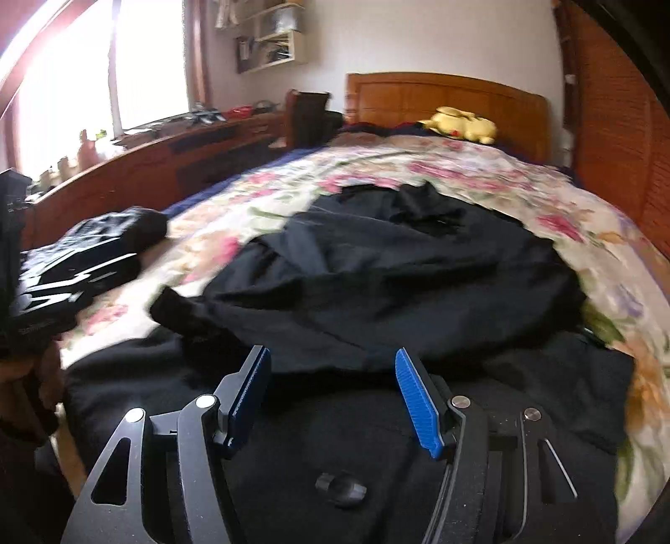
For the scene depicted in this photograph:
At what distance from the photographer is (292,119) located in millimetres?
973

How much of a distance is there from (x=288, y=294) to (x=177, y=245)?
0.936 ft

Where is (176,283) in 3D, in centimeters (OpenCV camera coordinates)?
(-19.6, -0.3, 29.2)

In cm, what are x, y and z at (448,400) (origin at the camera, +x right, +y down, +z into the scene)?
(3.6, 3.6, 7.3)

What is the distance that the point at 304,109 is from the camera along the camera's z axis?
1021 mm

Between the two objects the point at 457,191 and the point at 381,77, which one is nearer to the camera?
the point at 457,191

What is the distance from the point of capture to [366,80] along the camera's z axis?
1.30 m

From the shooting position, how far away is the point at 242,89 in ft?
5.08

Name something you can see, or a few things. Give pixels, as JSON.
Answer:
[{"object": "sleeve", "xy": [197, 309]}]

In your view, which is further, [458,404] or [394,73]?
[394,73]

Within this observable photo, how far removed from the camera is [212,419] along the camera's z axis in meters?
0.06

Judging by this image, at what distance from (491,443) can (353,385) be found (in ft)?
0.33

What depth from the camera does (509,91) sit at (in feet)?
3.39

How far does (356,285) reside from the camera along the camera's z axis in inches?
8.15

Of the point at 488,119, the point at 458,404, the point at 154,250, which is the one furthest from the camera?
the point at 488,119

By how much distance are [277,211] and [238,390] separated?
1.317 ft

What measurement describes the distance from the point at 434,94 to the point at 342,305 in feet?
5.47

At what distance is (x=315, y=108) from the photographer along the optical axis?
1.10 metres
